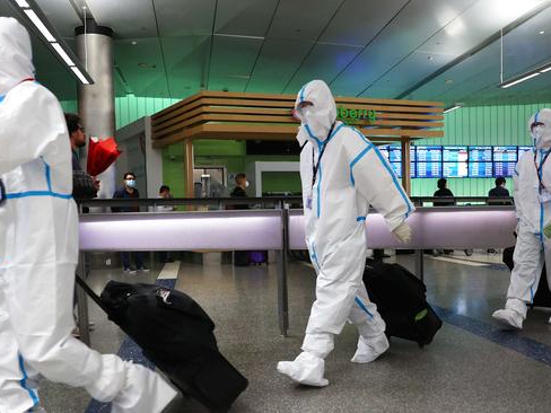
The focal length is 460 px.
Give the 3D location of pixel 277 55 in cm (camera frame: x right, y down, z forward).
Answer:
(4, -319, 981)

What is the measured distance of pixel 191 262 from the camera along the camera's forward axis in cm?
804

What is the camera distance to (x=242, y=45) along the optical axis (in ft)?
30.2

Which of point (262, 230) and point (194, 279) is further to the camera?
point (194, 279)

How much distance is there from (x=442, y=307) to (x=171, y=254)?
531cm

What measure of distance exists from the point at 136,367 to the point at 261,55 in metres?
8.87

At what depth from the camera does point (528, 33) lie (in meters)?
8.71

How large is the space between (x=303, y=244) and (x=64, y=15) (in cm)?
619

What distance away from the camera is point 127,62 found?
9.95 m

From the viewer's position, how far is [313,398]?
2.16 metres

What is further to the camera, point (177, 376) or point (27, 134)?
point (177, 376)

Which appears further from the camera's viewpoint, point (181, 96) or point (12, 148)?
point (181, 96)

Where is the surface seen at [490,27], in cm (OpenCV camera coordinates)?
(390, -325, 844)

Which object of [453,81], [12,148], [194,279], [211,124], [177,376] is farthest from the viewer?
[453,81]

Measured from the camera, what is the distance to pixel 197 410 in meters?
2.10

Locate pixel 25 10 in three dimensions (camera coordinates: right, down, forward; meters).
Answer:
(-2.20, -1.72, 4.04)

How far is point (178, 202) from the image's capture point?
3332 mm

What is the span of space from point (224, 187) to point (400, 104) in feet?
14.8

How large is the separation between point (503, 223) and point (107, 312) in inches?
124

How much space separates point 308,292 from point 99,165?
2813 mm

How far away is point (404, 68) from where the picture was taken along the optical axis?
10.8 meters

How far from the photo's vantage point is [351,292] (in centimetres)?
236

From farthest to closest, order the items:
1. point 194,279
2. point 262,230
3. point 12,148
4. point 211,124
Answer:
point 211,124 > point 194,279 > point 262,230 > point 12,148
